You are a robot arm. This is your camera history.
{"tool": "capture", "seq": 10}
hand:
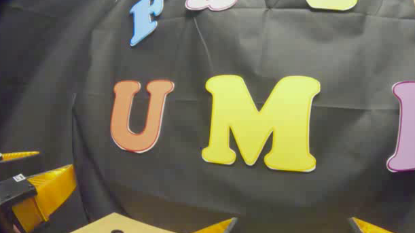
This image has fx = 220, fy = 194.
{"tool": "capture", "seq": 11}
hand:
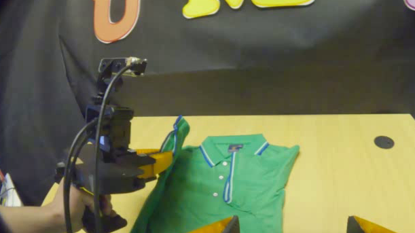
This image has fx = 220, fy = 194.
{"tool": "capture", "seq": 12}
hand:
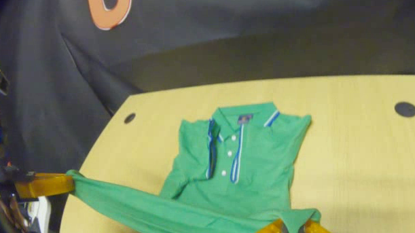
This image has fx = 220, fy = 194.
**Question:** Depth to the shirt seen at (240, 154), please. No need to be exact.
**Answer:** 0.44 metres

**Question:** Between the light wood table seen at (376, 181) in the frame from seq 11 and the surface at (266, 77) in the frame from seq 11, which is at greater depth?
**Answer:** the surface at (266, 77) in the frame from seq 11

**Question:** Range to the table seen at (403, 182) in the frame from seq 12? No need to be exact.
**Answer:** 0.23 metres

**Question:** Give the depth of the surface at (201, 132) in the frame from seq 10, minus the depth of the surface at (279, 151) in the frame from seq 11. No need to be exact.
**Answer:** 0.21 metres

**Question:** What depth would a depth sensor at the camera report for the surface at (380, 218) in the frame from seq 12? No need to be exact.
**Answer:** 0.21 metres

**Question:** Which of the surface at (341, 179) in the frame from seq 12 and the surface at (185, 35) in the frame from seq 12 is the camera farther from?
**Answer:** the surface at (185, 35) in the frame from seq 12

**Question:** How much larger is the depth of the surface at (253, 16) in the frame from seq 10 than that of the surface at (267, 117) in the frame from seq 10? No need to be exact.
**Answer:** 0.11 metres

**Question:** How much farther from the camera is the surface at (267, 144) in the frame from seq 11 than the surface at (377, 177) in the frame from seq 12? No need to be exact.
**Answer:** 0.25 metres

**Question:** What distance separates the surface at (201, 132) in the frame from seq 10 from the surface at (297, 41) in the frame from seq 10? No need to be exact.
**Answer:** 0.45 metres

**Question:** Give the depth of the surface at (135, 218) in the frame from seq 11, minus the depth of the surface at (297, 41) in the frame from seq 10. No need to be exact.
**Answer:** -0.23 metres

